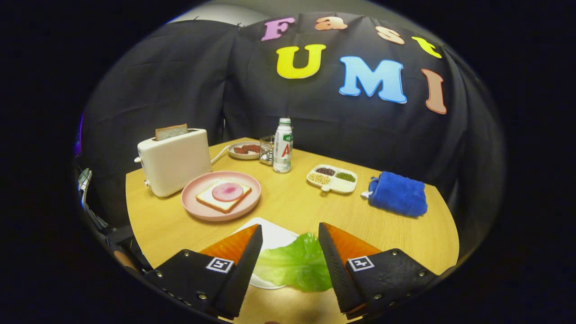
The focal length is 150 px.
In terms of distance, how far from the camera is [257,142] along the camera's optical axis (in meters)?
0.740

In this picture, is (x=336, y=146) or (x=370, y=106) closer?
(x=370, y=106)

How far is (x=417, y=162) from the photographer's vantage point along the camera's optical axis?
54.8 centimetres

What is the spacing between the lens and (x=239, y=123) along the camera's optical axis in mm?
968

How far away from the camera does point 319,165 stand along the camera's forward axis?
55.8 cm

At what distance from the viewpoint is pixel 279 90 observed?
74.3 cm

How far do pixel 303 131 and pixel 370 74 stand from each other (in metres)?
0.513

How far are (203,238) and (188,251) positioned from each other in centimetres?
21.3

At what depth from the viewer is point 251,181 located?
40.3 cm

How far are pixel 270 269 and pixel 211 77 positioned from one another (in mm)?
1247

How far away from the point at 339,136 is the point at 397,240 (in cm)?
60.7

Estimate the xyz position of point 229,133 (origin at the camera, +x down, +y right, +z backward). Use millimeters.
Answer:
(-314, -502, -1061)

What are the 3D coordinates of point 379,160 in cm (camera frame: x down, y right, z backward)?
(-4.4, 43.8, -65.2)

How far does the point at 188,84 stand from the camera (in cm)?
65.0

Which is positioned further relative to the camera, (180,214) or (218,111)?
(218,111)

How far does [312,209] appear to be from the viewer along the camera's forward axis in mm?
345

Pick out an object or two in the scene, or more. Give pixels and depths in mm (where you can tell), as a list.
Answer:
- green lettuce leaf (294, 265)
- white bottle (282, 146): 470 mm
- white tray (274, 234): 256 mm
- folded blue cloth (398, 193): 322 mm
- bread slice (211, 200): 306 mm
- cream toaster (175, 162): 303 mm
